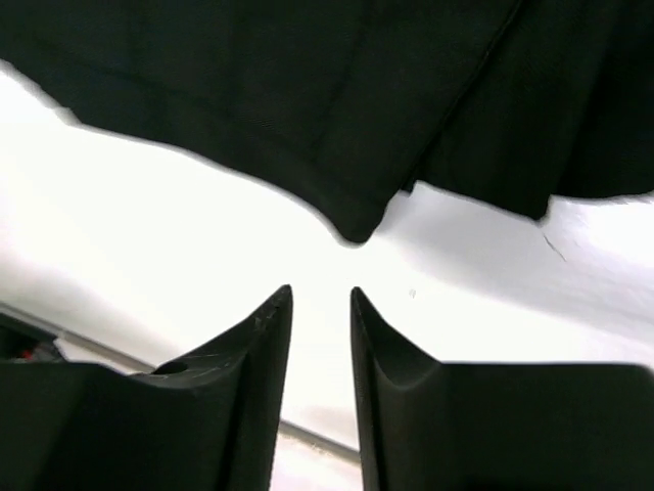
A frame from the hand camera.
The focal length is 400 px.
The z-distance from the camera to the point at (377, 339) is 4 inches.
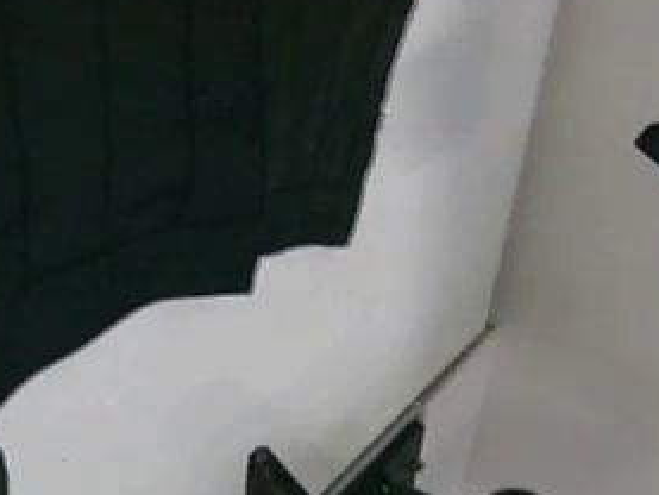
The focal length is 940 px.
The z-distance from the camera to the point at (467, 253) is 31 inches.
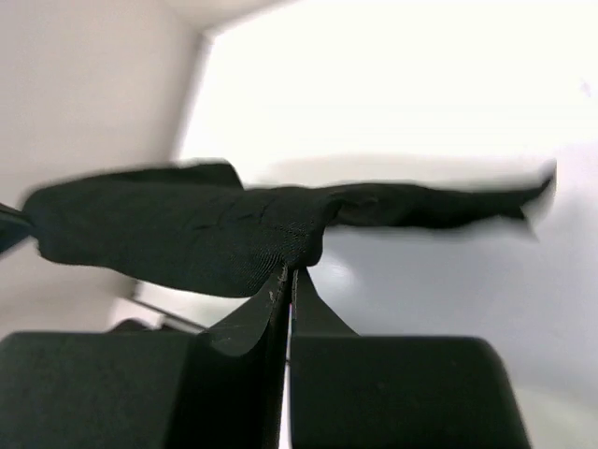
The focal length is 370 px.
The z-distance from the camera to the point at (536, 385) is 15 inches.
